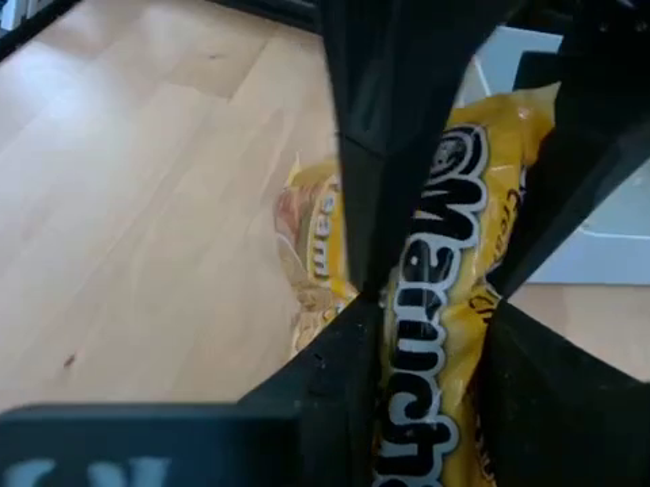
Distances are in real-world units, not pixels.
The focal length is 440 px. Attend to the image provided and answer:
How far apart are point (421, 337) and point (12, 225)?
23.0 cm

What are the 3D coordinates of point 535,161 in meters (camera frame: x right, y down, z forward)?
(0.052, -0.020, 0.104)

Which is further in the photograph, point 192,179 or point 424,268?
point 192,179

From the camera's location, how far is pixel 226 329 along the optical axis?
0.215 meters

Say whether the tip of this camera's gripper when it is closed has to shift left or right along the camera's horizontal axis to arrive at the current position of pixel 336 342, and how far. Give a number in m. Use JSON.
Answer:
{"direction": "left", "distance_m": 0.019}

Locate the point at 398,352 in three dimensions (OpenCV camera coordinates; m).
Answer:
(0.014, 0.021, 0.082)

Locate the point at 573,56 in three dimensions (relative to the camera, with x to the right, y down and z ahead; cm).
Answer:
(6.7, -5.1, 11.3)

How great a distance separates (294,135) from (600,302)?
0.722 feet

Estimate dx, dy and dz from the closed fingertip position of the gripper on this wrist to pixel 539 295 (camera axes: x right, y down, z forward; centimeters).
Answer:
(10.6, 1.2, 14.2)

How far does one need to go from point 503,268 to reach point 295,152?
20.3cm

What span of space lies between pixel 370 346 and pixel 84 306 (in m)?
0.178

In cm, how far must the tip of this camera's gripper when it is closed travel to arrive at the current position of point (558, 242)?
4.3

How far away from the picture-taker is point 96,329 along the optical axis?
0.207 metres

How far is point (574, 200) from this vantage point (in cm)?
10.1

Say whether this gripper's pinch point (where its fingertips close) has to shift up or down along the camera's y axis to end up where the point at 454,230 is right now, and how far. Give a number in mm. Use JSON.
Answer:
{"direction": "up", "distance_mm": 21}

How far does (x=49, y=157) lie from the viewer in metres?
0.260

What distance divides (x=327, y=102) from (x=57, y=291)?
0.208 meters

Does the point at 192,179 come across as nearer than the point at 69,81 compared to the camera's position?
Yes

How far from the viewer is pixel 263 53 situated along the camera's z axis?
1.137ft

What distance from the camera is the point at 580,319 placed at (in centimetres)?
24.3

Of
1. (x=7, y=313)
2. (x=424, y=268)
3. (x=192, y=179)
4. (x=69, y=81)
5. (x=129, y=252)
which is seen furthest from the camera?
(x=69, y=81)

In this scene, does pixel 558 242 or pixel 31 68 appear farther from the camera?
pixel 31 68

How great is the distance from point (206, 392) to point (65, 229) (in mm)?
113

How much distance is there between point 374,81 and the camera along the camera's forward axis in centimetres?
7.7

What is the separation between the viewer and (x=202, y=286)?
0.226 meters

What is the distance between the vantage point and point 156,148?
0.275m

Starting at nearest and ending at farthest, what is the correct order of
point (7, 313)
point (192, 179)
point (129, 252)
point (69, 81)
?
1. point (7, 313)
2. point (129, 252)
3. point (192, 179)
4. point (69, 81)
